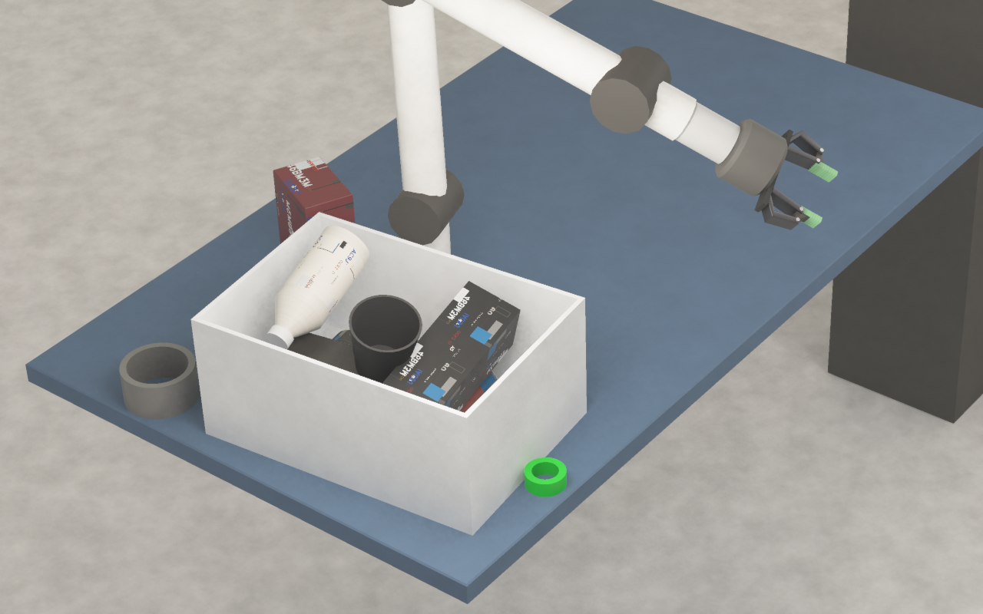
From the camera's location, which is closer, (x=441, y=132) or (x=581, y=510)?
(x=441, y=132)

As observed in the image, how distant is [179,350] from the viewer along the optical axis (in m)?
2.98

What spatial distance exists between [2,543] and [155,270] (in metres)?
0.80

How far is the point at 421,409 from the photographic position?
2.69 m

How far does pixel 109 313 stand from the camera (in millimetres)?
3136

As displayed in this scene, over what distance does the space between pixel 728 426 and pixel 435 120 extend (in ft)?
4.65

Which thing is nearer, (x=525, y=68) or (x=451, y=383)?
(x=451, y=383)

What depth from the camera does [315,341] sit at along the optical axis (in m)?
2.87

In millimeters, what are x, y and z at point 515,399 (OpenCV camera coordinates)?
(27, 105, 2751)

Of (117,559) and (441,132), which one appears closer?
(441,132)

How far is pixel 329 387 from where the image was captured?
2.76 m

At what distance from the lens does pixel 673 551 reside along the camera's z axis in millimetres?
3931

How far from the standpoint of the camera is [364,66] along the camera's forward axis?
525.2 cm

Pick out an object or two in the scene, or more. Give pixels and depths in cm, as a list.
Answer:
- box [458,348]: 280.1 cm

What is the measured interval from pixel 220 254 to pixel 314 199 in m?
0.28

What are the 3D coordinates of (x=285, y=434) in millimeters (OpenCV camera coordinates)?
(-242, 149, 2843)

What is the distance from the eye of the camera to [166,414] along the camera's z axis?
9.672ft

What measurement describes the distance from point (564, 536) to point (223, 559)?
0.56 meters
